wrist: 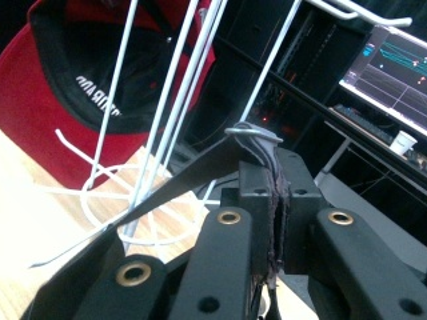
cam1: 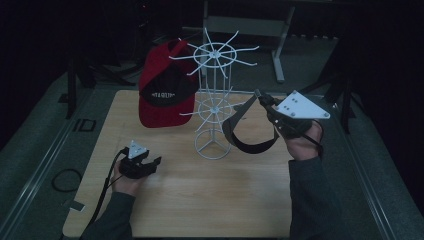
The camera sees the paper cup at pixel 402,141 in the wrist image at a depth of 113 cm.
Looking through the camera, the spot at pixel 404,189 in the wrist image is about 160 cm away.
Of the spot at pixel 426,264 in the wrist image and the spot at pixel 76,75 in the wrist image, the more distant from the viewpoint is the spot at pixel 426,264 in the wrist image.
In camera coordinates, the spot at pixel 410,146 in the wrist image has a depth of 112 cm.
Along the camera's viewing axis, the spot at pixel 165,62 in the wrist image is 39 cm out.
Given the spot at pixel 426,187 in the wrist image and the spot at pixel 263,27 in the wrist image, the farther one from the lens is the spot at pixel 263,27 in the wrist image.
